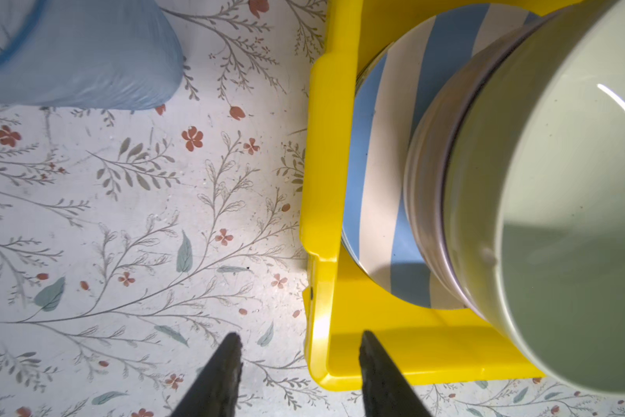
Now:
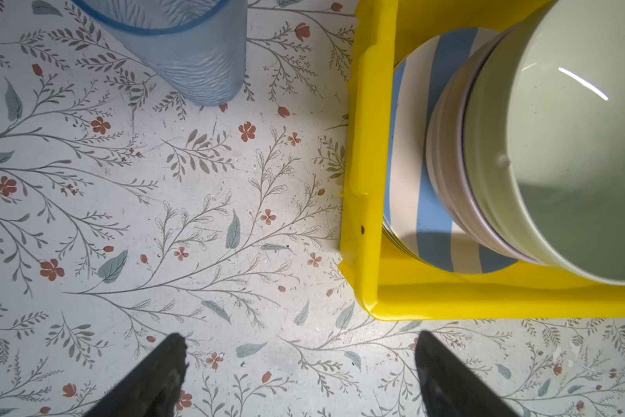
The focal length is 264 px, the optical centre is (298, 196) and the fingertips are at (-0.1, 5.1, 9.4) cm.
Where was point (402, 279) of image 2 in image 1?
[368, 323]
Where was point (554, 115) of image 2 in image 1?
[575, 139]
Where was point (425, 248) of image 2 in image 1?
[399, 283]
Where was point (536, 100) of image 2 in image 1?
[555, 117]
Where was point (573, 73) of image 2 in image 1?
[614, 93]
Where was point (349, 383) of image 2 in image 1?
[317, 397]
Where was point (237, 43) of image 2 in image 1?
[137, 49]
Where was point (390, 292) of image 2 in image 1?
[344, 364]
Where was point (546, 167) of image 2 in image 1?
[553, 204]
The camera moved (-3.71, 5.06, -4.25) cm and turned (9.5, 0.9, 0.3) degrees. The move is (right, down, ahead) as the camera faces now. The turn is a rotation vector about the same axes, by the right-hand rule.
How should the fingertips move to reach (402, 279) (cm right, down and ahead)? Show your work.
In image 1: (368, 323)
Lens distortion: small
With the camera's turn undone = (368, 323) rotated by (-9.5, -0.9, -0.3) degrees = (371, 381)
Parallax in y = 381 - 279 = 102 px
Pixels from centre = 381 - 196 = 185 px
Depth = (focal length * move down - pixels from centre * move ahead) / parallax = (264 * 5.06 - 185 * (-4.25)) / 102 = (1335.84 - (-786.25)) / 102 = 2122.09 / 102 = 20.8 cm
Right of the camera: about 8.3 cm
Down from the camera: about 6.1 cm
Offset = (right, down, depth) - fingertips = (8.3, 6.1, 20.8) - (-0.1, 5.1, 9.4) = (8.4, 1.0, 11.4) cm
Between the fingers? no
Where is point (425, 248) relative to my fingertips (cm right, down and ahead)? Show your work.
In image 1: (399, 283)
Lens distortion: small
With the camera's turn undone = (399, 283) rotated by (-9.5, -0.9, -0.3) degrees = (402, 334)
Parallax in y = 334 - 248 = 86 px
Pixels from centre = 334 - 196 = 138 px
Depth = (focal length * move down - pixels from centre * move ahead) / parallax = (264 * 5.06 - 138 * (-4.25)) / 86 = (1335.84 - (-586.5)) / 86 = 1922.34 / 86 = 22.4 cm
Right of the camera: about 10.8 cm
Down from the camera: about 4.1 cm
Offset = (right, down, depth) - fingertips = (10.8, 4.1, 22.4) - (-0.1, 5.1, 9.4) = (10.9, -1.0, 13.0) cm
Between the fingers? no
